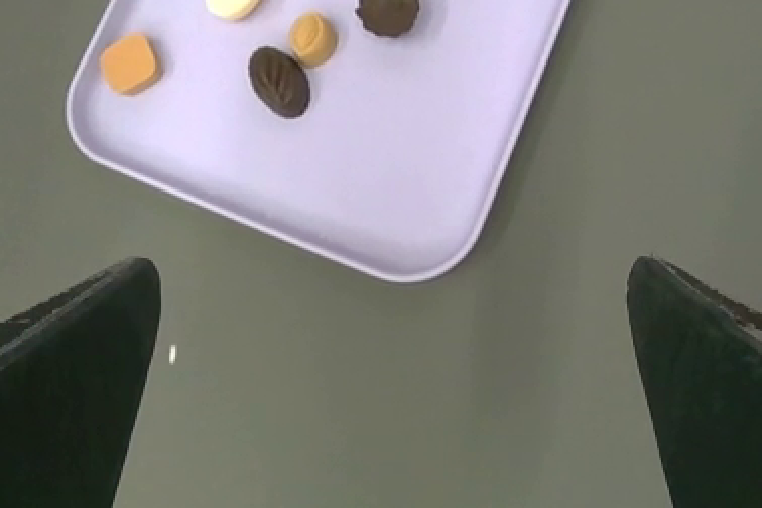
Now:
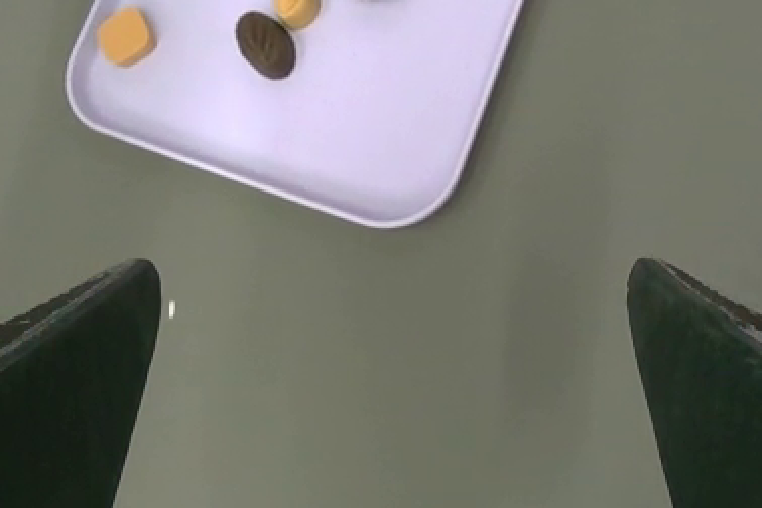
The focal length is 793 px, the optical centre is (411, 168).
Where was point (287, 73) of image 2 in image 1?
[300, 112]
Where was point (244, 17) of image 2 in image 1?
[258, 52]
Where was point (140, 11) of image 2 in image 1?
[146, 38]
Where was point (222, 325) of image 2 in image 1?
[226, 375]
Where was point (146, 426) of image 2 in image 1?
[142, 479]
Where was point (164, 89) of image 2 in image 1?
[170, 123]
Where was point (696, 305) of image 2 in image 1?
on the gripper
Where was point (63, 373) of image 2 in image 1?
on the gripper
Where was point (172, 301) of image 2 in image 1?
[173, 347]
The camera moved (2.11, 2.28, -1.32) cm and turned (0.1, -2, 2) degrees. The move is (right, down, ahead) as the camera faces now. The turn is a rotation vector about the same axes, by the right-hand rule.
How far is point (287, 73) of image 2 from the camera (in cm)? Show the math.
Match in image 1: (300, 112)
Lens distortion: small
With the camera's turn undone = (300, 112) rotated by (-0.1, 2, -2) degrees = (326, 117)
Parallax in y = 117 - 73 = 44 px
Pixels from centre = 117 - 168 = -51 px
Depth = (focal length · move down - pixels from centre · move ahead) / parallax = (793 · 2.28 - (-51) · (-1.32)) / 44 = (1808.04 - 67.32) / 44 = 1740.72 / 44 = 39.6 cm
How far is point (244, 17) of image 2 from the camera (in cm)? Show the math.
Match in image 1: (258, 52)
Lens distortion: small
With the camera's turn undone = (258, 52) rotated by (-0.1, 2, -2) degrees = (283, 59)
Parallax in y = 59 - 17 = 42 px
Pixels from centre = 59 - 168 = -109 px
Depth = (focal length · move down - pixels from centre · move ahead) / parallax = (793 · 2.28 - (-109) · (-1.32)) / 42 = (1808.04 - 143.88) / 42 = 1664.16 / 42 = 39.6 cm
